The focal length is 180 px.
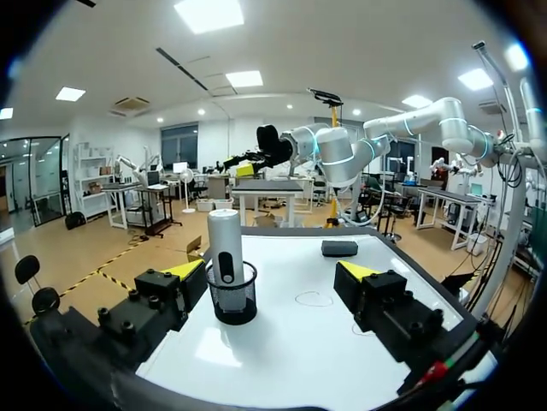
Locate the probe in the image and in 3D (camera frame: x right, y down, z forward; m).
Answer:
(224, 244), at (-0.068, 0.062, 0.240)

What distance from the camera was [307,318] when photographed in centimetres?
27.6

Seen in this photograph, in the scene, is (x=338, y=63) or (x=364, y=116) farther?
(x=364, y=116)

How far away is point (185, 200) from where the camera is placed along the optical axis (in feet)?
15.870

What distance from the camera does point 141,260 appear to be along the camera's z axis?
1.616 meters

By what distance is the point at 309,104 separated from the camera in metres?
3.875

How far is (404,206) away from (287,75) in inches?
114.23

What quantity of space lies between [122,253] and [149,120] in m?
4.180

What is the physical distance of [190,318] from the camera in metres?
0.253

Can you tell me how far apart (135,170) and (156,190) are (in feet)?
2.767

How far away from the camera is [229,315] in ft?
0.828

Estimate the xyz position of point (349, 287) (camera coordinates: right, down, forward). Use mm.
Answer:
(42, 49, 86)

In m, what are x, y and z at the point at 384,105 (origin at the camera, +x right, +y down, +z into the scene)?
(2.700, -2.286, 3.366)

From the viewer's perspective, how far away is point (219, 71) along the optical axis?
7.664 feet

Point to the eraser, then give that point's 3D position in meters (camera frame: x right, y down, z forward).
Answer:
(339, 248), at (0.196, 0.145, 0.495)

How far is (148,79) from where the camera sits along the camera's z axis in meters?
1.978

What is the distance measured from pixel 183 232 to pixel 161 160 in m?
1.704

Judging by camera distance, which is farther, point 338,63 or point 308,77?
point 308,77

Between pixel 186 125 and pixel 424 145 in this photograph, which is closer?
pixel 424 145
